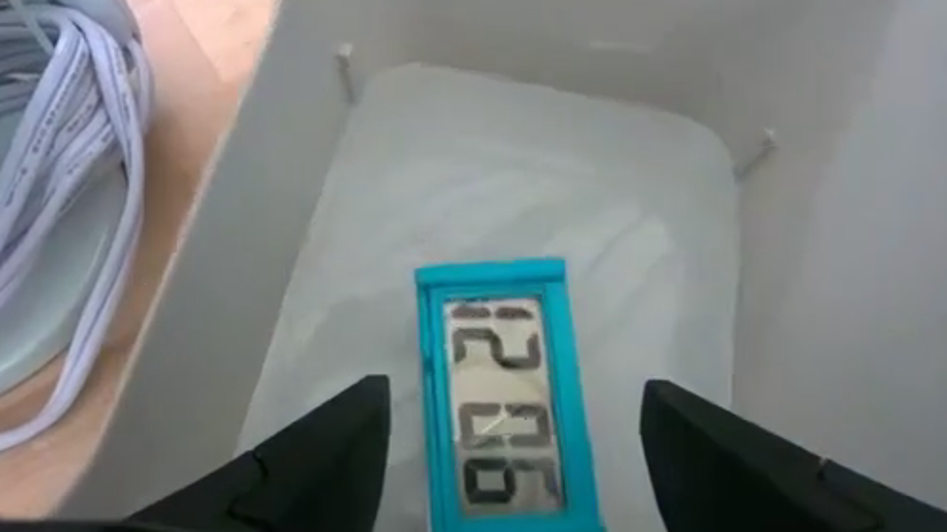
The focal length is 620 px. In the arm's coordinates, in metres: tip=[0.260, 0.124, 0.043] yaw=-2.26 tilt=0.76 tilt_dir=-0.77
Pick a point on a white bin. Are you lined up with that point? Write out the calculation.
White bin: pixel (803, 42)
Spot straight below the gripper: (497, 427)
Error right in the picture ≈ 0.077 m
Error up in the picture ≈ 0.093 m
Picture right, in the arm's axes = (cos(yaw), sin(yaw)) = (cos(-2.26), sin(-2.26)) = (-0.636, -0.772)
Picture up, in the arm's axes = (-sin(yaw), cos(yaw)) = (0.772, -0.636)
Move = error right × picture right + error up × picture up = 0.077 × (-0.636, -0.772) + 0.093 × (0.772, -0.636) = (0.023, -0.119) m
Target = tip + move = (0.260, 0.124) + (0.023, -0.119) = (0.283, 0.005) m
Distance to move = √(0.023² + (-0.119)²) = 0.121 m
Lined up (within 0.02 m)? 0.121 ≥ 0.02, so no
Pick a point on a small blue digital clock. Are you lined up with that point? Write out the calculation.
Small blue digital clock: pixel (508, 439)
Spot straight below the gripper: (497, 427)
Error right in the picture ≈ 0.003 m
Error up in the picture ≈ -0.002 m
Picture right, in the arm's axes = (cos(yaw), sin(yaw)) = (cos(-2.26), sin(-2.26)) = (-0.636, -0.772)
Picture up, in the arm's axes = (-sin(yaw), cos(yaw)) = (0.772, -0.636)
Move = error right × picture right + error up × picture up = 0.003 × (-0.636, -0.772) + (-0.002) × (0.772, -0.636) = (-0.003, -0.001) m
Target = tip + move = (0.260, 0.124) + (-0.003, -0.001) = (0.257, 0.123) m
Distance to move = √((-0.003)² + (-0.001)²) = 0.003 m
Lined up (within 0.02 m)? 0.003 < 0.02, so yes
